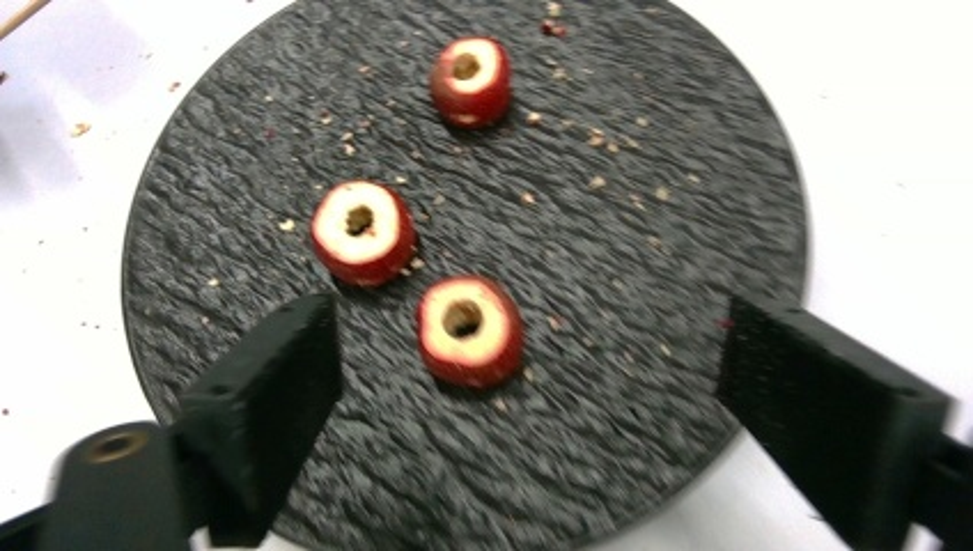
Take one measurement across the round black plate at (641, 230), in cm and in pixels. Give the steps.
Real size ≈ 20.1 cm
Opposite edges: (125, 275), (804, 275)
Size in pixels = 804 - 125 = 679 px
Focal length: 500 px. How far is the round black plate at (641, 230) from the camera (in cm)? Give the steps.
Depth = focal length · real size / size in pixels = 500 · 20.1 / 679 = 14.8 cm
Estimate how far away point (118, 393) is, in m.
0.164
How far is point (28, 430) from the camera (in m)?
0.162
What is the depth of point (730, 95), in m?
0.161
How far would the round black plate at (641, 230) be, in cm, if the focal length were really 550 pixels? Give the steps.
Depth = focal length · real size / size in pixels = 550 · 20.1 / 679 = 16.3 cm
